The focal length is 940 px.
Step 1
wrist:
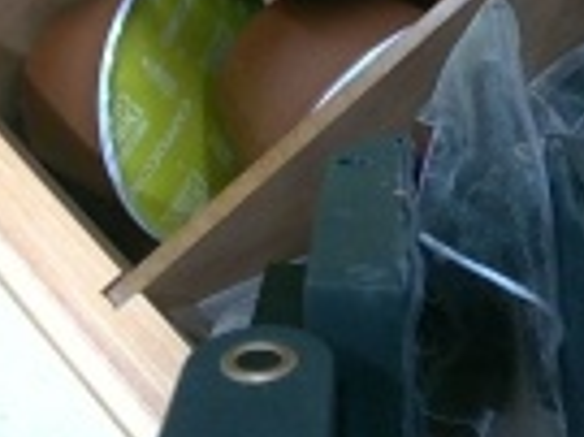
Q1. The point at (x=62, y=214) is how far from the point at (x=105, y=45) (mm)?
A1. approx 38 millimetres

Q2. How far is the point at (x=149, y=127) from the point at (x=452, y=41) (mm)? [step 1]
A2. Straight line: 55 millimetres.

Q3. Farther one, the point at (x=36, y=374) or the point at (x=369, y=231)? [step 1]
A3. The point at (x=36, y=374) is the more distant one.

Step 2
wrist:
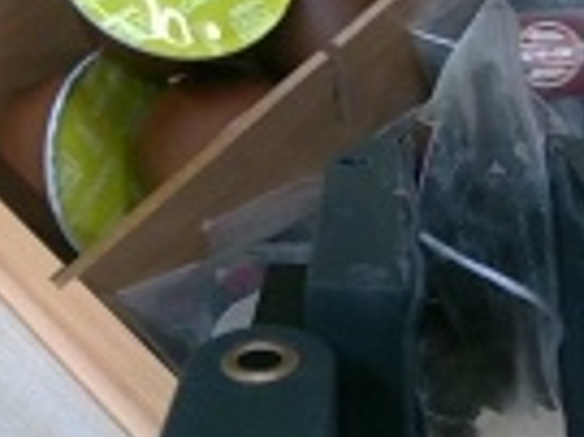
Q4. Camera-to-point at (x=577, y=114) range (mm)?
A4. 205 millimetres, roughly.

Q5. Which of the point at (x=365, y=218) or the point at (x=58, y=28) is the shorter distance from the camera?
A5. The point at (x=365, y=218) is in front.

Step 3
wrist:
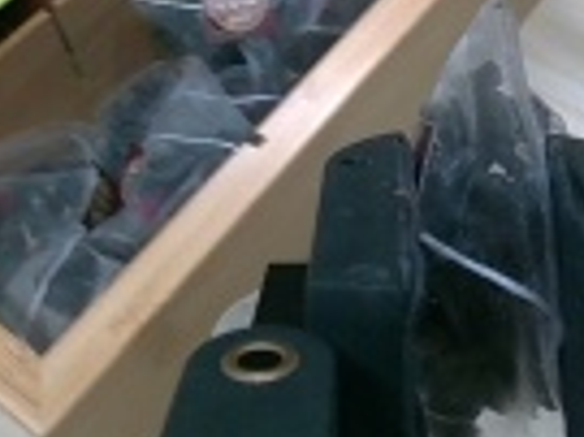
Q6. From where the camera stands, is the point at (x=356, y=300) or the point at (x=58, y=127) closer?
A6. The nearer one is the point at (x=356, y=300).

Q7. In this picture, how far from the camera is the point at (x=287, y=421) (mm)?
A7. 67 millimetres from the camera.

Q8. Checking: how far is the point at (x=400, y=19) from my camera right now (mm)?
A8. Looks like 240 millimetres.

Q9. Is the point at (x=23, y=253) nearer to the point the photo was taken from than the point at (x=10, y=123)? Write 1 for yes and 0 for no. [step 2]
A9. 1

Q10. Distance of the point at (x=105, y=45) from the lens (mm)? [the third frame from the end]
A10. The point at (x=105, y=45) sits about 152 millimetres away.

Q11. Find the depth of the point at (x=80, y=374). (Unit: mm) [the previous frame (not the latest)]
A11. 171 millimetres, roughly.

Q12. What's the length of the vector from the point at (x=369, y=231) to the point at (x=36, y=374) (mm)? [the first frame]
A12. Around 132 millimetres.

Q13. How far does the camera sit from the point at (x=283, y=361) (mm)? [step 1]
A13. 72 millimetres.

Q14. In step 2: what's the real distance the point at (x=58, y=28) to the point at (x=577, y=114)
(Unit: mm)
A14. Looks like 128 millimetres.

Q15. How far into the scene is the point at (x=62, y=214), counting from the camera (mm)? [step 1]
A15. 126 millimetres, roughly.

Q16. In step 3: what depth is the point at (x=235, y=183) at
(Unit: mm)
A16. 220 millimetres, roughly.

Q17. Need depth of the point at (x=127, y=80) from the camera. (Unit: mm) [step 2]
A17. Its depth is about 233 millimetres.

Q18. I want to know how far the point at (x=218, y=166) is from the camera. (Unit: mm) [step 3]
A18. Roughly 239 millimetres from the viewpoint.

